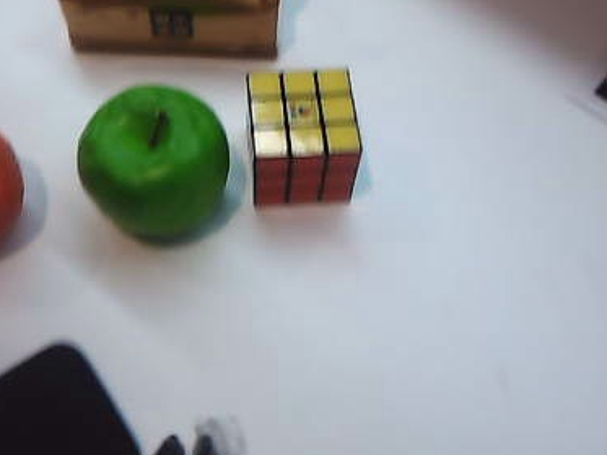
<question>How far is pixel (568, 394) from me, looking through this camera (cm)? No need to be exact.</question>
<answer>I'd estimate 40 cm.</answer>
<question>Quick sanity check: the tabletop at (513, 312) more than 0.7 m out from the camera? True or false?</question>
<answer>false</answer>
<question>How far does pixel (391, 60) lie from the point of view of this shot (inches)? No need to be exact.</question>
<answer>Somewhere near 19 in.</answer>
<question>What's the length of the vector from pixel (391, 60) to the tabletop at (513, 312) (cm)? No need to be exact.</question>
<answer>That's roughly 18 cm.</answer>
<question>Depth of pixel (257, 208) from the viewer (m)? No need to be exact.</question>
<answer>The camera is 0.43 m from pixel (257, 208).</answer>
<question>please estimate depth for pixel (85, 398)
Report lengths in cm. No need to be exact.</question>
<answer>I'd say 37 cm.</answer>
